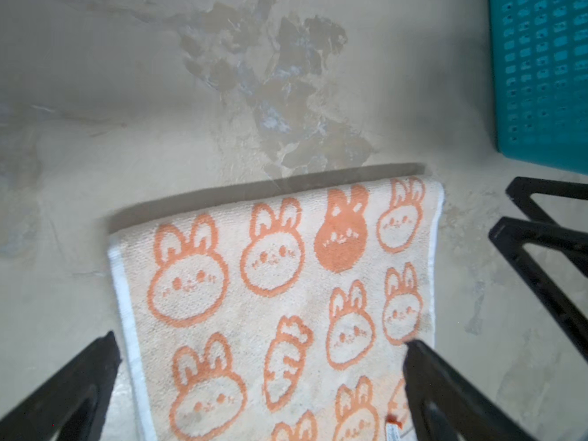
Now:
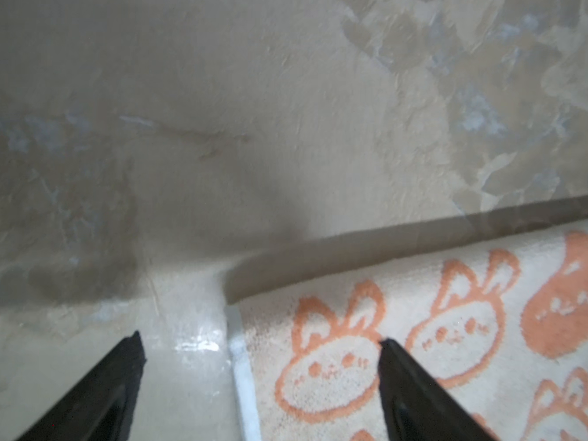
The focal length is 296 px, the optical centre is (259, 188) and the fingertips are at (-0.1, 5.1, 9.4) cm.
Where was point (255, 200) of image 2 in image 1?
[131, 165]
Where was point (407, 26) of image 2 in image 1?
[224, 66]
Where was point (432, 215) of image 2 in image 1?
[252, 179]
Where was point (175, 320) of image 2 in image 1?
[70, 252]
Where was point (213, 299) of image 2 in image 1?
[100, 235]
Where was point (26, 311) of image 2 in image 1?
out of view
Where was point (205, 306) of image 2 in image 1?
[94, 241]
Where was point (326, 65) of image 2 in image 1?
[175, 84]
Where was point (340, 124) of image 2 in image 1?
[186, 119]
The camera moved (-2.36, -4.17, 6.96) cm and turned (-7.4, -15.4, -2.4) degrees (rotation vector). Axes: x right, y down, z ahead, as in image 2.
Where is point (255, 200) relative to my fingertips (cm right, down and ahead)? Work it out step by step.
Match in image 1: (131, 165)
Lens distortion: small
Corrected for the turn = (131, 165) rotated by (7.4, 15.4, 2.4) degrees = (218, 125)
Shift in y = 125 - 200 = -75 px
Pixels from centre = 125 - 188 = -63 px
Depth = (focal length · move down - pixels from centre · move ahead) / shift = (296 · (-4.17) - (-63) · 6.96) / (-75) = (-1234.32 - (-438.48)) / (-75) = -795.84 / (-75) = 10.6 cm
Right of the camera = (x - centre x) · depth / focal length = (255 - 259) · 10.6 / 296 = -0.1 cm
Down from the camera = (y - centre y) · depth / focal length = (200 - 188) · 10.6 / 296 = 0.4 cm
Offset = (right, down, depth) - fingertips = (-0.1, 0.4, 10.6) - (-0.1, 5.1, 9.4) = (0.0, -4.7, 1.2) cm
Between the fingers? no
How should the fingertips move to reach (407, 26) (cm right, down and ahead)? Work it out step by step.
Match in image 1: (224, 66)
Lens distortion: small
Corrected for the turn = (224, 66) rotated by (7.4, 15.4, 2.4) degrees = (311, 17)
Shift in x = 311 - 407 = -96 px
Pixels from centre = 311 - 259 = 52 px
Depth = (focal length · move right - pixels from centre · move ahead) / shift = (296 · (-2.36) - 52 · 6.96) / (-96) = (-698.56 - 361.92) / (-96) = -1060.48 / (-96) = 11.0 cm
Right of the camera ≈ 5.5 cm
Down from the camera ≈ -5.7 cm
Offset = (right, down, depth) - fingertips = (5.5, -5.7, 11.0) - (-0.1, 5.1, 9.4) = (5.6, -10.8, 1.6) cm
Between the fingers? no
